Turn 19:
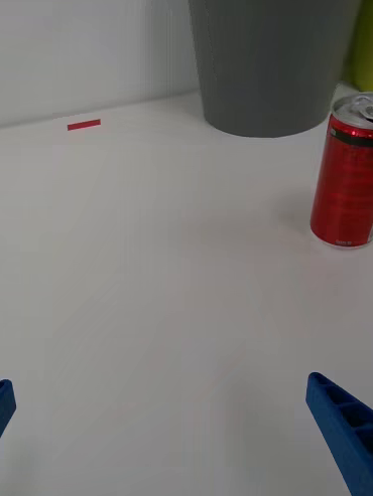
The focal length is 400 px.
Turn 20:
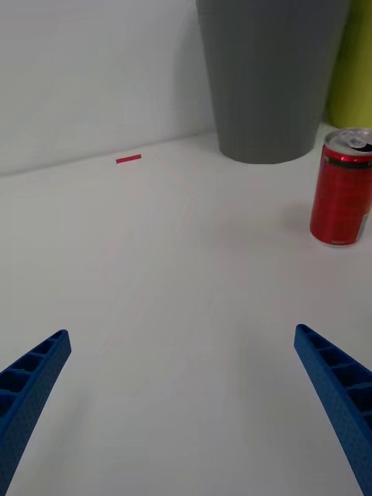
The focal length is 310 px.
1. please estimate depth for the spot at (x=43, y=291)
Maybe 309 mm.
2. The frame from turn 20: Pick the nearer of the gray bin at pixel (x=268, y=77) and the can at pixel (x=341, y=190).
The can is in front.
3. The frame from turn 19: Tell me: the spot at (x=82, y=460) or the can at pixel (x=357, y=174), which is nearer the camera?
The spot at (x=82, y=460), I think.
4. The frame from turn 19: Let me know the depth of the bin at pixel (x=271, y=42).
Roughly 397 mm.
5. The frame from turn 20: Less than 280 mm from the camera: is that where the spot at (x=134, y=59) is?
no
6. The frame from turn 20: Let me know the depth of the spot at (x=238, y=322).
It's roughly 246 mm from the lens.
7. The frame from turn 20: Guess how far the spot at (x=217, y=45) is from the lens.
379 mm, roughly.
